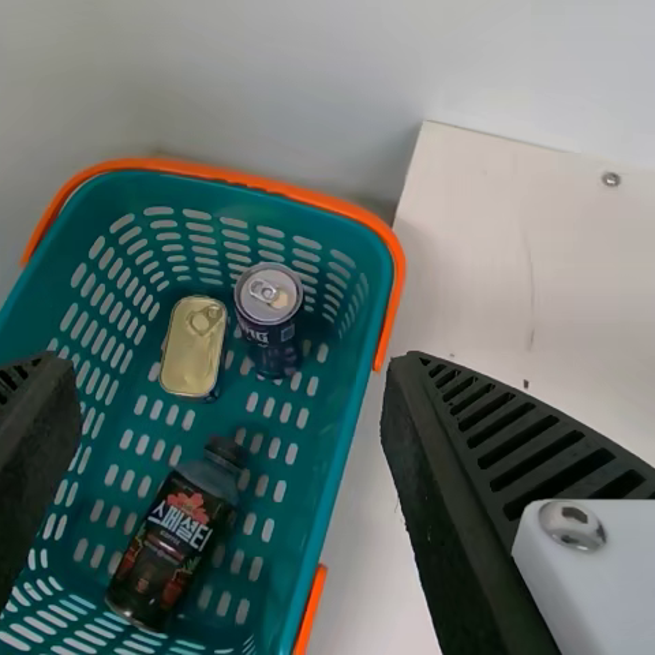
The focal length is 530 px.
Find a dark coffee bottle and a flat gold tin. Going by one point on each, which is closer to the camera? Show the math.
Dark coffee bottle: pixel (168, 543), depth ≈ 43.6 cm
Flat gold tin: pixel (193, 347), depth ≈ 51.8 cm
Depths: 43.6 < 51.8
Closer: dark coffee bottle
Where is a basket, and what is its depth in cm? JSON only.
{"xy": [352, 410], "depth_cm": 33.1}
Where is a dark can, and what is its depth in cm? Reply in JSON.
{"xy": [269, 321], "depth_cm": 41.5}
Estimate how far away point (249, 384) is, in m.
0.553
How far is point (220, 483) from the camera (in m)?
0.461
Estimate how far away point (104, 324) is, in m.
0.488
